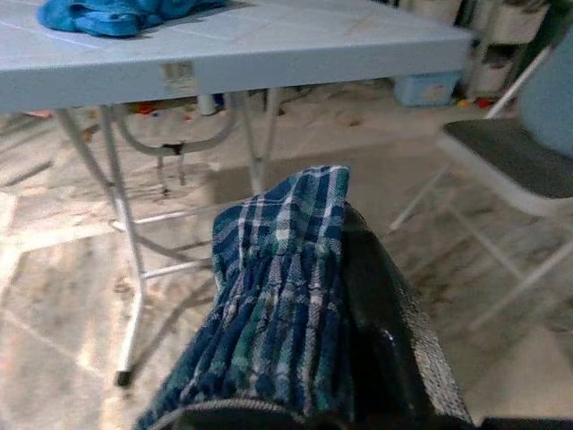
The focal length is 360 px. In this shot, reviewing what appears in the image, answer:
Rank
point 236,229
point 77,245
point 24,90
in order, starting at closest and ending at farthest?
point 236,229
point 24,90
point 77,245

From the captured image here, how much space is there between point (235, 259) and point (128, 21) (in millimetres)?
434

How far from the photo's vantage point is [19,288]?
1049 mm

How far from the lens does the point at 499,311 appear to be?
3.175ft

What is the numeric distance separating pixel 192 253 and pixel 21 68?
33.61 inches

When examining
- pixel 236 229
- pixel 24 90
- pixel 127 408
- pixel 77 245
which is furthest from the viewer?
pixel 77 245

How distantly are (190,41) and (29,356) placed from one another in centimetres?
89.7

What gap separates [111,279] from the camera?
3.525 feet

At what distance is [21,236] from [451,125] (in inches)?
54.62

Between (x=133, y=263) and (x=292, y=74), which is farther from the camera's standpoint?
(x=133, y=263)

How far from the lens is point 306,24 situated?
1.659 feet

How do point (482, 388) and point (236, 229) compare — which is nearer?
point (236, 229)

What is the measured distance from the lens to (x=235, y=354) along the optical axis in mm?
65

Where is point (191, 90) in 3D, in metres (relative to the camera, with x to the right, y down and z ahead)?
(-0.102, -0.130, 0.392)

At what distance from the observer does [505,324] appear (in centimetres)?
95.6

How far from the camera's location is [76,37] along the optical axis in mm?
425

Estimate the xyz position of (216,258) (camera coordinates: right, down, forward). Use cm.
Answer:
(-1.8, 1.3, 9.7)

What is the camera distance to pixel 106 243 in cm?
119.0

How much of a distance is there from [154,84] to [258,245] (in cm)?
34.8

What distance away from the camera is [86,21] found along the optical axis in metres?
0.420

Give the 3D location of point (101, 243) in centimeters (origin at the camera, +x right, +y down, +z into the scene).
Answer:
(-60.4, 10.7, 119.0)

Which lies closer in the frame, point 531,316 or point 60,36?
point 60,36

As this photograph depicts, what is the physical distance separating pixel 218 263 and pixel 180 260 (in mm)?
1092
